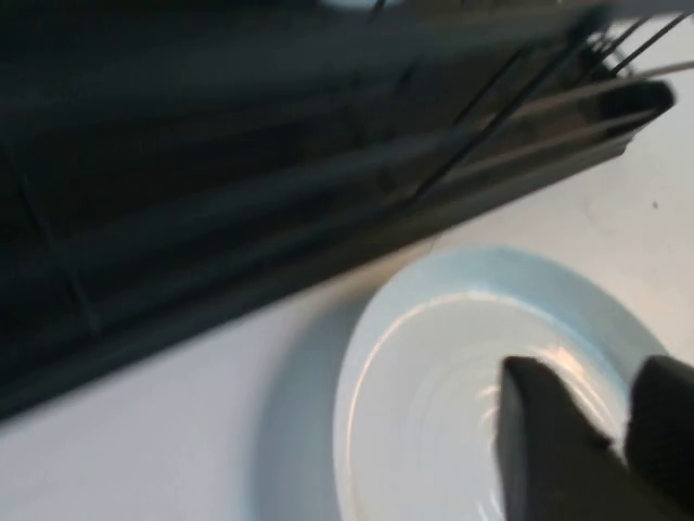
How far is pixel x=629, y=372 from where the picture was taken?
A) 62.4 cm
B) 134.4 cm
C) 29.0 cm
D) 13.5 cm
C)
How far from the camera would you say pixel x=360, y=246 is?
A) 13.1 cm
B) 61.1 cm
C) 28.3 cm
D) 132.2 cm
C)
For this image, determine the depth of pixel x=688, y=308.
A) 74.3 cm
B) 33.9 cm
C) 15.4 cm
B)
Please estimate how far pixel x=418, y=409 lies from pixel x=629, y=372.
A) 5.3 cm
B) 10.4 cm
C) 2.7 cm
B)
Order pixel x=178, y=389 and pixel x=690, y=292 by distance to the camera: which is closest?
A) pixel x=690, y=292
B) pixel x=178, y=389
B)
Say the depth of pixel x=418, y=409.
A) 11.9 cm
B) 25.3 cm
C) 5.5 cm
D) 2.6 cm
B)
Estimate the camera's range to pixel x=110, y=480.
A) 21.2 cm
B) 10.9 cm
A)
